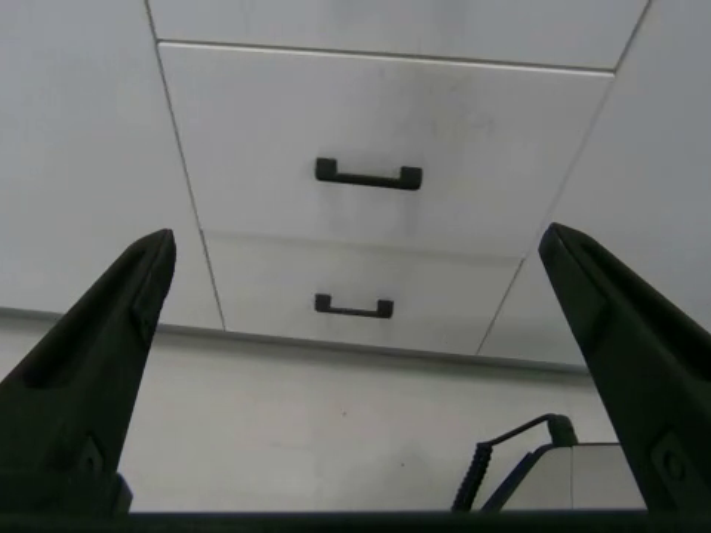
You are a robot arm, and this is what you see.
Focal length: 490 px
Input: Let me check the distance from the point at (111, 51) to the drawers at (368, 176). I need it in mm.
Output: Approximately 236 millimetres.
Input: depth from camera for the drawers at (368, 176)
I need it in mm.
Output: Close to 441 millimetres.
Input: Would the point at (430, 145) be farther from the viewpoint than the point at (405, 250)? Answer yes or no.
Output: No
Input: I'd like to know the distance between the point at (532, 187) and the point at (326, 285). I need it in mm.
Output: About 257 millimetres, straight-line.
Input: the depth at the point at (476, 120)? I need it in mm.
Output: 415 millimetres, roughly.
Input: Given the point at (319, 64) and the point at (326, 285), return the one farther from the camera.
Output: The point at (326, 285), I'd say.
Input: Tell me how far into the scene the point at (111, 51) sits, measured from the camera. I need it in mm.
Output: That's 382 millimetres.
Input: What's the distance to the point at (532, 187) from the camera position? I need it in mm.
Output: Its depth is about 465 millimetres.
